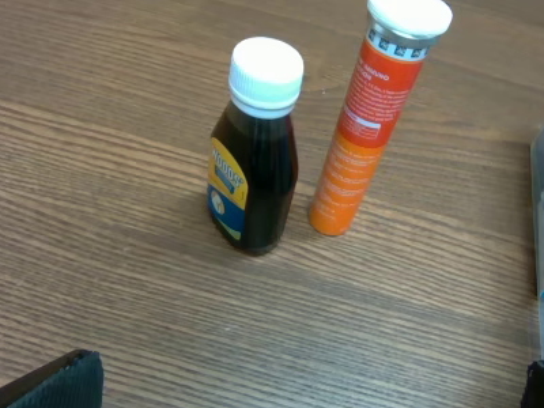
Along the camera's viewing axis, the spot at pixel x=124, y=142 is 296 millimetres out.
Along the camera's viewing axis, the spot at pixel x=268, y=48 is 186 millimetres out.
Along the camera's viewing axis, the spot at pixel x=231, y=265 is 247 millimetres out.
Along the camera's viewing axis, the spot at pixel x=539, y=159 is 330 millimetres out.
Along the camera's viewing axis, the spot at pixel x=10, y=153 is 278 millimetres out.
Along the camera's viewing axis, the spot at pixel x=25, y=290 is 223 millimetres out.
